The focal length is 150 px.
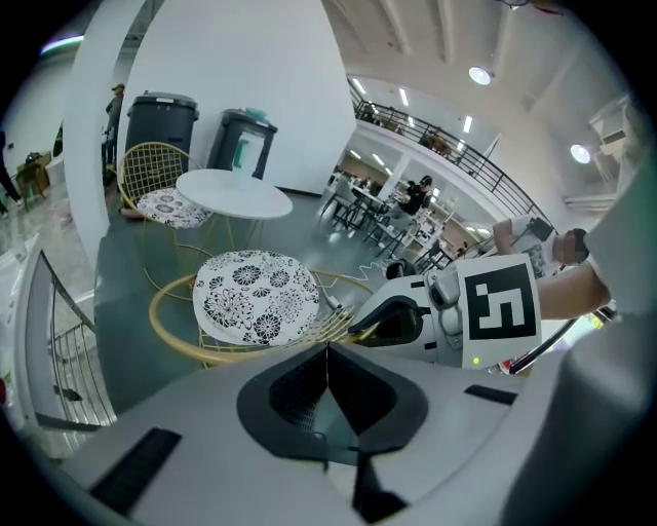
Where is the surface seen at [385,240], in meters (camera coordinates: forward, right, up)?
(3.276, 1.283, 0.493)

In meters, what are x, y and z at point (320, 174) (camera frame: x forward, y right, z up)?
(3.132, -0.141, 1.962)

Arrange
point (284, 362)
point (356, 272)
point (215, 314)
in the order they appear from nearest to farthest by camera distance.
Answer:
point (284, 362), point (215, 314), point (356, 272)

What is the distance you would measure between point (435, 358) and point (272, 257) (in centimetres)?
61.9

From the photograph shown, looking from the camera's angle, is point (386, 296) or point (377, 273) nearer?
point (386, 296)

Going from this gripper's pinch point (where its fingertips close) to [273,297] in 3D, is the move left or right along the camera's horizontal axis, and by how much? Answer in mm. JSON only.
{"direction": "left", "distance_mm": 194}

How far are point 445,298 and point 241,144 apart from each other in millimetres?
694

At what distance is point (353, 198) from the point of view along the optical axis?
8.663 ft

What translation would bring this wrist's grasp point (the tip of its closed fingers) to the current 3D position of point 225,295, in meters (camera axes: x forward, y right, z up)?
(0.310, -0.319, -0.045)

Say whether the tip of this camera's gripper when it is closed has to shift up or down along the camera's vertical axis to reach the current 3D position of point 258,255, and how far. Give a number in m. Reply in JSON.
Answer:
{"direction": "up", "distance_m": 0.086}

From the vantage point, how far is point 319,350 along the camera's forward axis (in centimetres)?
9.5

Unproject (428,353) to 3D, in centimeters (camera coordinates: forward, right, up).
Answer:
(12.8, 10.3, -9.2)

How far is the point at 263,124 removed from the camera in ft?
3.874

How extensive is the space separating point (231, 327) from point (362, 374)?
404mm

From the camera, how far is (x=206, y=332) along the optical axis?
12.45 inches

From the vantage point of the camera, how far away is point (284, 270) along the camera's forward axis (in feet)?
2.001

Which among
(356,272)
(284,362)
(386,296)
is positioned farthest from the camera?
(356,272)

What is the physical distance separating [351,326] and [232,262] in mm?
521

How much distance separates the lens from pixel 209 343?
31.9 centimetres

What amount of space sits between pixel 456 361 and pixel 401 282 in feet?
0.341

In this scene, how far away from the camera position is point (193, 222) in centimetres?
56.5

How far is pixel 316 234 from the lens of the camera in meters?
2.220

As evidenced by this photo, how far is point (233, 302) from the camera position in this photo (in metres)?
0.422

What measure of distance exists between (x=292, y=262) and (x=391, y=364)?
60.7cm

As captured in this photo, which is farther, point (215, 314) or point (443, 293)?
point (215, 314)

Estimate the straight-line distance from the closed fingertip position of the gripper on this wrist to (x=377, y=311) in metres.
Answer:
0.089
